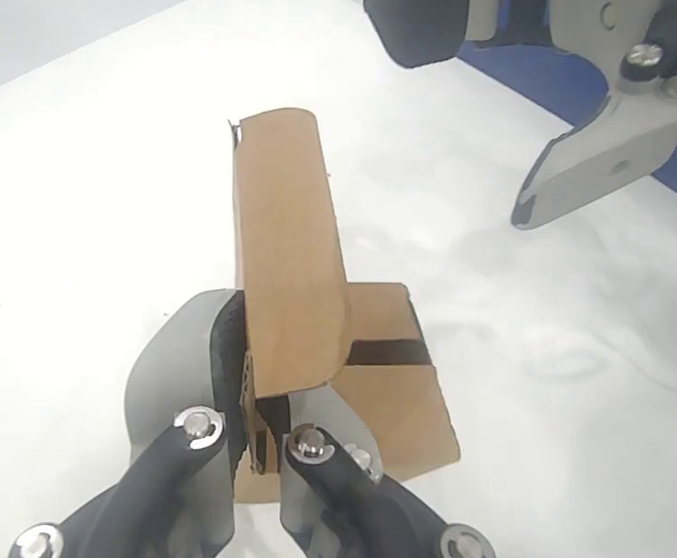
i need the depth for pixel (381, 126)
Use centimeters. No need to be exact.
41 centimeters from the camera.

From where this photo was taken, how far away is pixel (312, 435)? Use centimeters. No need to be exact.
Around 8 centimeters.

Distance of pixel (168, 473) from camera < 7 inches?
Yep.

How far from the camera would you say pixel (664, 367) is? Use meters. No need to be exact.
Roughly 0.33 meters from the viewpoint.

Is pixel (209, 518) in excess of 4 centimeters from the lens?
Yep.

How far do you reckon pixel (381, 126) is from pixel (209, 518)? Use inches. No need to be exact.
Looks like 15 inches.

